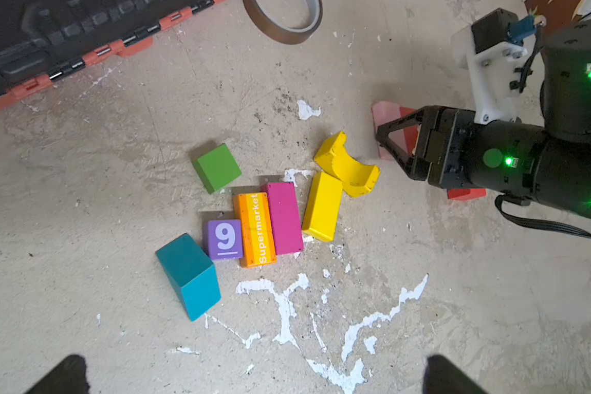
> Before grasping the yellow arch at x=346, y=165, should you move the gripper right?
Yes.
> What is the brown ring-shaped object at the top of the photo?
It looks like a roll of tape.
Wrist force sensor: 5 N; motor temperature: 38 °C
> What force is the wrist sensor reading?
5 N
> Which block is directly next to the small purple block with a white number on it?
The orange block with "Supermarket" written on it is next to the purple block.
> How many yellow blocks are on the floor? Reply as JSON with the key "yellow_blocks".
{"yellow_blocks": 2}
